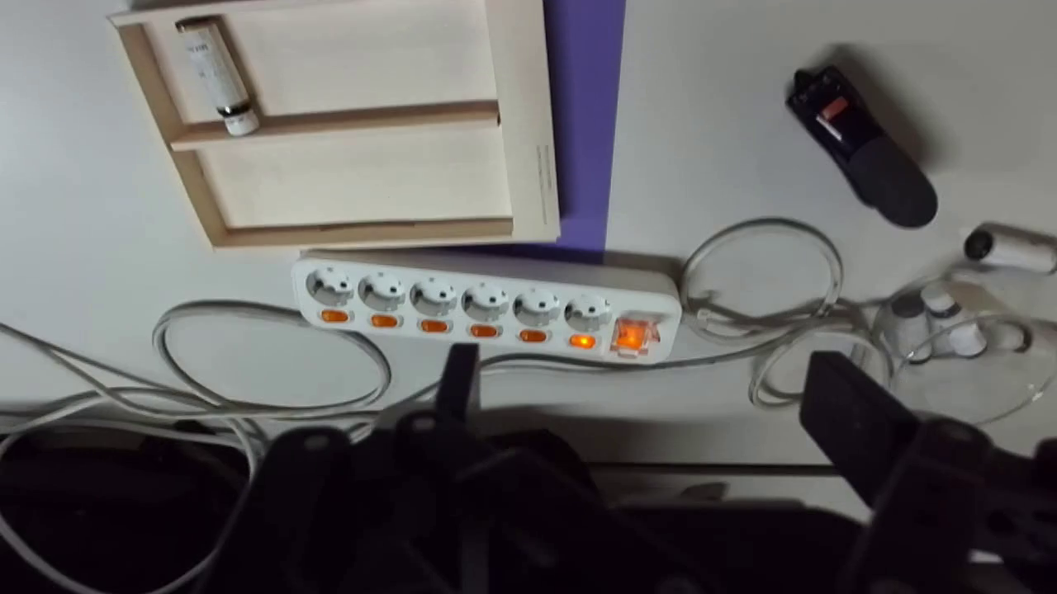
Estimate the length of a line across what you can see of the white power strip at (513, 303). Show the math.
Real size ≈ 31.4 cm
Edges: (292, 279), (679, 322)
Size in pixels = sqrt((679 - 292)^2 + (322 - 279)^2) = 389 px
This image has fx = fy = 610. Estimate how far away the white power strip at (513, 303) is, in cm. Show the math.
Depth = focal length * real size / size in pixels = 610 * 31.4 / 389 = 49.2 cm
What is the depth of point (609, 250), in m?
0.499
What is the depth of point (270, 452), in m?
0.105
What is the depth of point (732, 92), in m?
0.423
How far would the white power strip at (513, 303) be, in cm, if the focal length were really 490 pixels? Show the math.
Depth = focal length * real size / size in pixels = 490 * 31.4 / 389 = 39.6 cm
